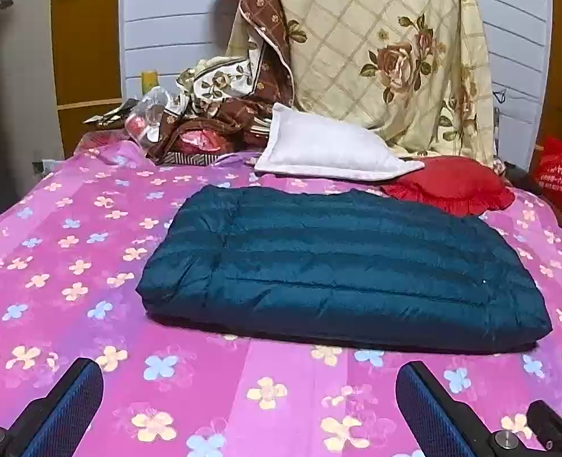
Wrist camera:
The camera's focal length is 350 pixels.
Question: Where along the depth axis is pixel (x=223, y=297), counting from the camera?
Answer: The distance between the lens and pixel (x=223, y=297) is 374 millimeters.

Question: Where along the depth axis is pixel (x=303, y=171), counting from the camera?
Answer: The distance between the lens and pixel (x=303, y=171) is 867 millimeters.

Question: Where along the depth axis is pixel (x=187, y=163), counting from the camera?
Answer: The distance between the lens and pixel (x=187, y=163) is 1024 millimeters.

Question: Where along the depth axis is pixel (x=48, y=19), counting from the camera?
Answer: The distance between the lens and pixel (x=48, y=19) is 1095 millimeters.

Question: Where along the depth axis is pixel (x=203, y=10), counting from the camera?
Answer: The distance between the lens and pixel (x=203, y=10) is 1132 millimeters.

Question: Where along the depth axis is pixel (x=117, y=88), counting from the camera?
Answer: The distance between the lens and pixel (x=117, y=88) is 1246 millimeters.

